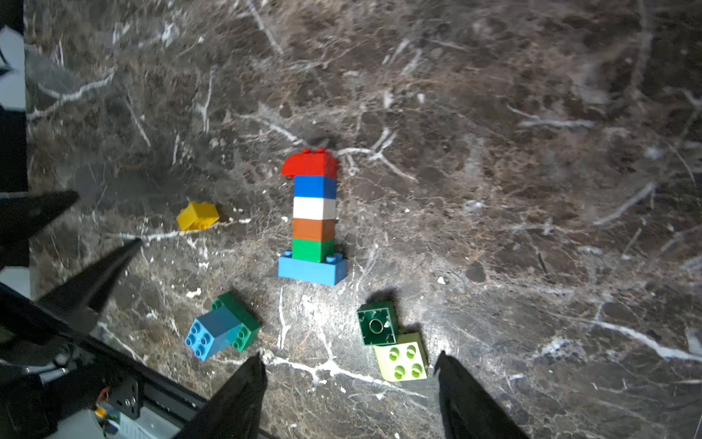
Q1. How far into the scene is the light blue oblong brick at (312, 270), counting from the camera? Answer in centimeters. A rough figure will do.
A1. From the lens, the light blue oblong brick at (312, 270) is about 24 centimeters away.

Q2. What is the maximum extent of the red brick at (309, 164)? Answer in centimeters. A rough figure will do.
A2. Tip to tip, the red brick at (309, 164) measures about 5 centimeters.

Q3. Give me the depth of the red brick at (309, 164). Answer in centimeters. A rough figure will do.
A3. The red brick at (309, 164) has a depth from the camera of 23 centimeters.

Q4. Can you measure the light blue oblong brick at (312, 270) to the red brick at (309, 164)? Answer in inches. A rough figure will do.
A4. A straight line from the light blue oblong brick at (312, 270) to the red brick at (309, 164) would be 4 inches long.

